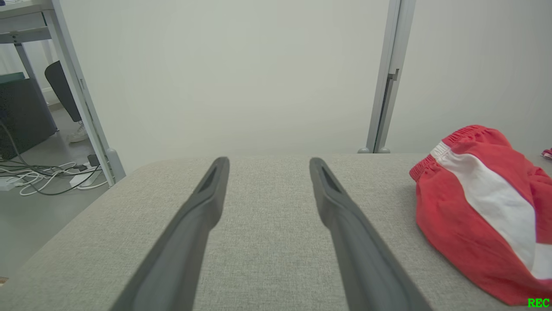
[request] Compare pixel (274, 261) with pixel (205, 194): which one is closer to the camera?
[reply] pixel (205, 194)
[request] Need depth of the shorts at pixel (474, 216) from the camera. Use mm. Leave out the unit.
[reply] 186
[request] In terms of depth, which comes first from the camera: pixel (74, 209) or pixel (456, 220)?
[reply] pixel (456, 220)
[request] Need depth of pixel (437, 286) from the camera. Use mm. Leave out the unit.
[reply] 191
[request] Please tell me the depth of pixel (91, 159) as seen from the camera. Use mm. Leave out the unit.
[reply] 1121
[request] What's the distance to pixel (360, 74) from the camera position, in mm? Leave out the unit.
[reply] 634
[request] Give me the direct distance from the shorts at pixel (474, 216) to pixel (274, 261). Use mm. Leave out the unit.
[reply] 198
